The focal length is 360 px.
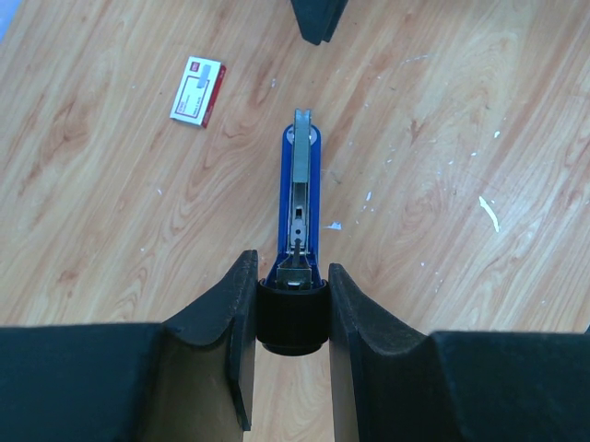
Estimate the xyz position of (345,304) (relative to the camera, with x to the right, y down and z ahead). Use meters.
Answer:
(0.013, 0.023, 0.105)

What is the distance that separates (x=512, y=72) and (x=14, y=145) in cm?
54.9

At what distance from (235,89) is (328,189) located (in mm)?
146

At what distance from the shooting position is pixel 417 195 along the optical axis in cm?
33.1

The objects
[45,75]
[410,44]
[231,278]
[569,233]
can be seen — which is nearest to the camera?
[231,278]

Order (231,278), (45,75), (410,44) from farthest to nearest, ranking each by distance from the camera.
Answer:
(45,75), (410,44), (231,278)

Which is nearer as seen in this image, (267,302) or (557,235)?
(267,302)

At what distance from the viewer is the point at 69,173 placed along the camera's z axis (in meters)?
0.410

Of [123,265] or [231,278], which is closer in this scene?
[231,278]

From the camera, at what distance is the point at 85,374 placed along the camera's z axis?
0.039 meters

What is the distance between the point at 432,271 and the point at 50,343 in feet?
1.051

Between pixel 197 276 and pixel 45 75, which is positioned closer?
pixel 197 276

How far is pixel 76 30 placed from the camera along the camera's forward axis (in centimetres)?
42.3

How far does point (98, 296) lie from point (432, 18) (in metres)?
0.447

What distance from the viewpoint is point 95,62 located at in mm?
414

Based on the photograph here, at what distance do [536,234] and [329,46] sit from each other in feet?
0.856

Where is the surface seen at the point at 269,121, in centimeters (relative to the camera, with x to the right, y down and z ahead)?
(-3.2, -10.5, 36.6)

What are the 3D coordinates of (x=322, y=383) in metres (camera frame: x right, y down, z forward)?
(0.020, 0.150, 0.337)

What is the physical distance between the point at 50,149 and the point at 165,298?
23.0 centimetres

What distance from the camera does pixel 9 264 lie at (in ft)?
1.370

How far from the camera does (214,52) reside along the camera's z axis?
384mm

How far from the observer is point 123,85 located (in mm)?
404

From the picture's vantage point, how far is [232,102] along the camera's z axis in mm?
375
